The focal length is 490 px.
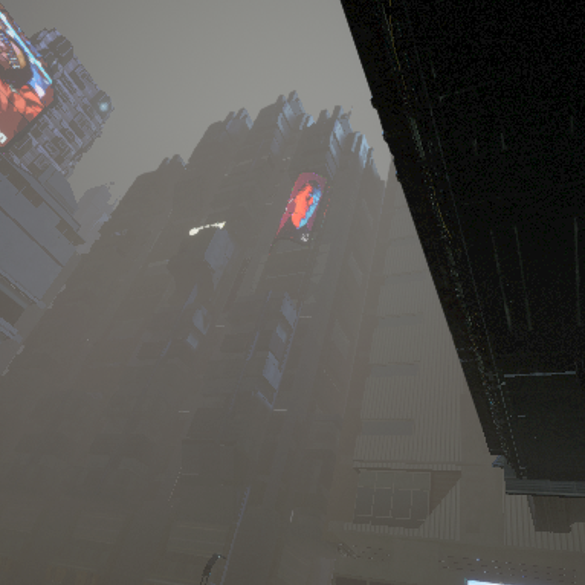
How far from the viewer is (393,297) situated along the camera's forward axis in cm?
5194

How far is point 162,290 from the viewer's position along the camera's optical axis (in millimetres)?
71615

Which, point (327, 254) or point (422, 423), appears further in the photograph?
point (327, 254)

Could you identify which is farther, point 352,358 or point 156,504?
point 352,358

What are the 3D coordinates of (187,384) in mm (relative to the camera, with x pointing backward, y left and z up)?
(-55850, 11848, -10561)

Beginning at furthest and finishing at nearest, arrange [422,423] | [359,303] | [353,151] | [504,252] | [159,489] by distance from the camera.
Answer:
[353,151]
[359,303]
[159,489]
[422,423]
[504,252]

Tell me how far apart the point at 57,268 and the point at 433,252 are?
7201cm

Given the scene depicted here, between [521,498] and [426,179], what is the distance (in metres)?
33.5

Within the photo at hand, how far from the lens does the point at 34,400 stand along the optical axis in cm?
6578

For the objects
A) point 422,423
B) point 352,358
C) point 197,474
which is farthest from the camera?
point 352,358

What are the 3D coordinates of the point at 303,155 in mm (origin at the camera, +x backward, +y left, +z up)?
(-73222, -1796, 20121)

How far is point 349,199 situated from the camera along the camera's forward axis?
68.6m

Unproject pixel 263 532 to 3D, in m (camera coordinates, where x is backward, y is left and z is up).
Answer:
(-40.28, 2.35, -20.20)

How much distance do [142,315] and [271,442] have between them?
32068 millimetres

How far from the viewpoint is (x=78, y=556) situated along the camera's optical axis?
46.0m

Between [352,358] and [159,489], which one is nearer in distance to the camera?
[159,489]

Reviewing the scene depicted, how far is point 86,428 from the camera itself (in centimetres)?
5815

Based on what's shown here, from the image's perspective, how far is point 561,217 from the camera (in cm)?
742

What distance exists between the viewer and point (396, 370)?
45770 mm

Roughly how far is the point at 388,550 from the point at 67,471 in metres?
36.8

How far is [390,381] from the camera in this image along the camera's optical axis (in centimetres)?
4492

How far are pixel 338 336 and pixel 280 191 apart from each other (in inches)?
1126

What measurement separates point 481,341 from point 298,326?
1781 inches
